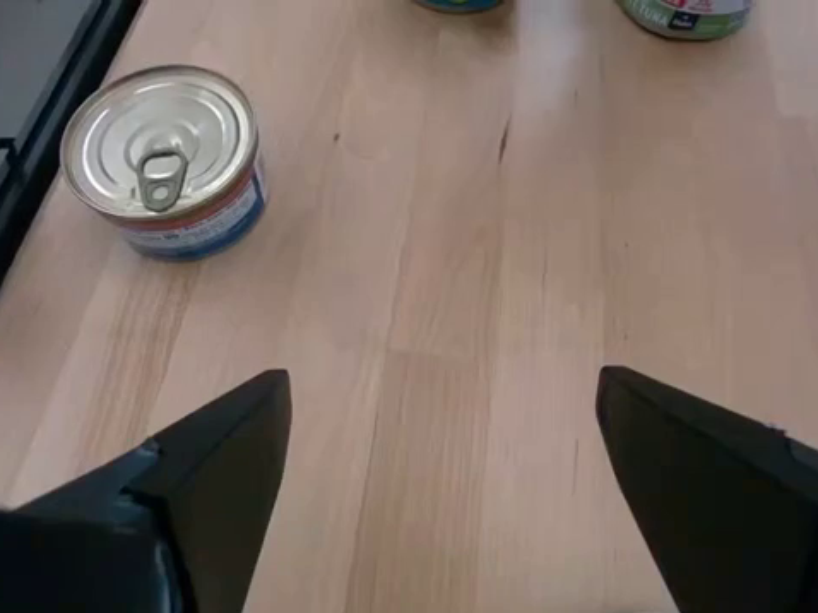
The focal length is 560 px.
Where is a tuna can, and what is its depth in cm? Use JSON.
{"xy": [160, 153], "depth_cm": 24.3}
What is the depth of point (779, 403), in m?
0.237
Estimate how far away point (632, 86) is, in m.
0.314
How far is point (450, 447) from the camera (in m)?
0.231
